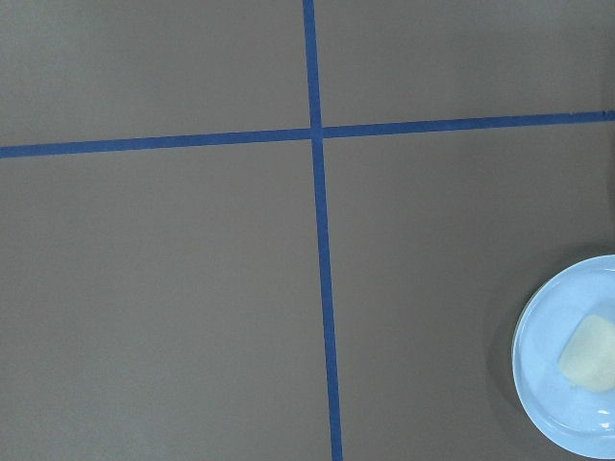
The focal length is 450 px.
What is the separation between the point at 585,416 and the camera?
16.22 inches

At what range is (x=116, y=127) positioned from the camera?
15.94 inches

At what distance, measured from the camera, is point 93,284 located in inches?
16.12

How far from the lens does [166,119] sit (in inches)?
15.95

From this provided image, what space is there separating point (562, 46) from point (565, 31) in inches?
0.56

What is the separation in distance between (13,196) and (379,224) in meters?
0.334

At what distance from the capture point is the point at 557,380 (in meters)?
0.411

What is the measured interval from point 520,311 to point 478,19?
27.0 centimetres

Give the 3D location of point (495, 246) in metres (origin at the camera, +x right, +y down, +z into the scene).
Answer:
(0.172, 0.012, 0.411)

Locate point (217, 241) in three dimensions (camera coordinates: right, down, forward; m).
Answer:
(-0.083, 0.008, 0.409)

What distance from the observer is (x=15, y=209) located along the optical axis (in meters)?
0.406

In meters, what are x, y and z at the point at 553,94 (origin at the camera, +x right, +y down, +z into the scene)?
(0.225, -0.127, 0.407)

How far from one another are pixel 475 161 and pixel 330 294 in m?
0.180

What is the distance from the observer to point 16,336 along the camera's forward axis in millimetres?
411

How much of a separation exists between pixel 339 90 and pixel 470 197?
154mm

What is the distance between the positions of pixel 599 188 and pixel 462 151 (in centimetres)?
13.1

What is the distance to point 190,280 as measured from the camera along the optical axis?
410mm

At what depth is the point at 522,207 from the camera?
16.15 inches
